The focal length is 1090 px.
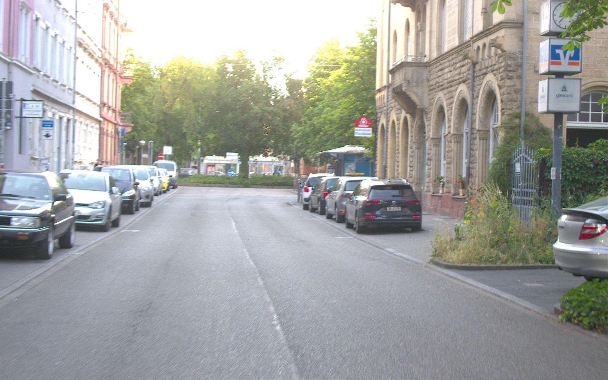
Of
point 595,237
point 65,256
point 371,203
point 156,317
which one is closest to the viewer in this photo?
point 156,317

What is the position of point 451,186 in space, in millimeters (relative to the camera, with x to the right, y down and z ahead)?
(5068, 21, 36691)

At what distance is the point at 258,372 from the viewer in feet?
27.0

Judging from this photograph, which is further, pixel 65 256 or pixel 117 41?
pixel 117 41

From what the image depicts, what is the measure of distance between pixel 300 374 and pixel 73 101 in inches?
1757

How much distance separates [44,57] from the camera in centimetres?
4355

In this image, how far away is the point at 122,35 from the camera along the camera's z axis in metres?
76.6

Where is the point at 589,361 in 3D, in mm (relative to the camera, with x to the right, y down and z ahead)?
(2424, 1472, 9156)

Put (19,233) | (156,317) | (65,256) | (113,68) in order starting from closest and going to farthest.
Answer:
1. (156,317)
2. (19,233)
3. (65,256)
4. (113,68)

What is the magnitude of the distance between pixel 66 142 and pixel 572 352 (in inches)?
1688

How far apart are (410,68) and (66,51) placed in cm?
1826

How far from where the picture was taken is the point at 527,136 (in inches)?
1117

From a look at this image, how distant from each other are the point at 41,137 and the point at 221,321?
3328 centimetres

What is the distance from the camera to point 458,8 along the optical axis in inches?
1406

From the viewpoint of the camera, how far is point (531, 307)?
1307cm

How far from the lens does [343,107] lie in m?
78.7

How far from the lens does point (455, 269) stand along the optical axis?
18.0 meters

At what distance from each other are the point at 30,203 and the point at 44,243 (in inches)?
27.8

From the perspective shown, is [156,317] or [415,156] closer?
[156,317]

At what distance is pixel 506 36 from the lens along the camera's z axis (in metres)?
28.6

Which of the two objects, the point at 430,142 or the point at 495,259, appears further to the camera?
the point at 430,142

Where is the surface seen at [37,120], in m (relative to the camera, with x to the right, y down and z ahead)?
(-10.17, -2.50, 41.77)

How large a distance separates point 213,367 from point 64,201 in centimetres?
1043
